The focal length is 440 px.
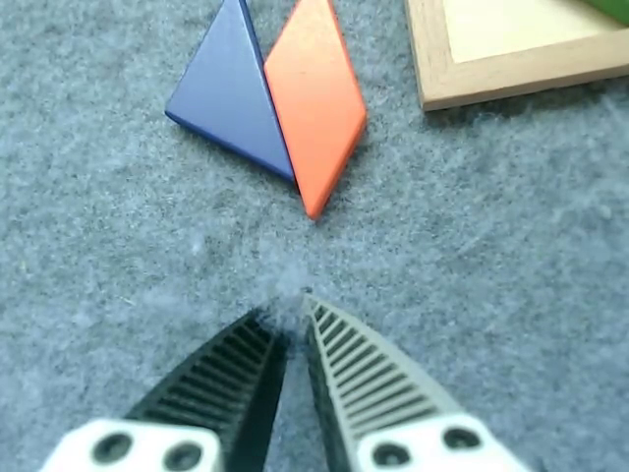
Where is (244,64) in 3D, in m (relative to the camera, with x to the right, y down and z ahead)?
(-0.022, -0.053, 0.137)

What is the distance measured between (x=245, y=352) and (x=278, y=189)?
0.179ft

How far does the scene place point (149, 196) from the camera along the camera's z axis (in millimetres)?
149

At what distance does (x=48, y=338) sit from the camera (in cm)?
15.0

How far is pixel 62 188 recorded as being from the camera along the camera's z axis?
15.4 centimetres

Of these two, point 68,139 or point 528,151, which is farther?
point 68,139

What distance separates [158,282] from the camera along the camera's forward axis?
0.15m

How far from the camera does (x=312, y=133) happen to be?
0.13m

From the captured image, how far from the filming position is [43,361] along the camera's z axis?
5.92 inches

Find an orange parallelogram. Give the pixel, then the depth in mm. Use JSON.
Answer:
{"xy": [314, 103], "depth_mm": 132}

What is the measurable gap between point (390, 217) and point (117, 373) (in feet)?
0.33

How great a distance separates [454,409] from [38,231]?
0.475 feet

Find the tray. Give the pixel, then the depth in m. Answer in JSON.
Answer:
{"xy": [491, 74], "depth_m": 0.125}

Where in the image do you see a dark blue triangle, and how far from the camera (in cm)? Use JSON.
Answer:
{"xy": [227, 93], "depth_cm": 13.7}

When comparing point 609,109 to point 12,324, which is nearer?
point 609,109

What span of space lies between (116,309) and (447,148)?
11.8 cm

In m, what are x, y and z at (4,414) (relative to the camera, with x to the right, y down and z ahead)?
(-0.106, 0.061, 0.151)

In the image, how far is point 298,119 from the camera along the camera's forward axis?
0.434ft

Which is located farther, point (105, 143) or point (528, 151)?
point (105, 143)

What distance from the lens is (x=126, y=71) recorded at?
0.503 feet
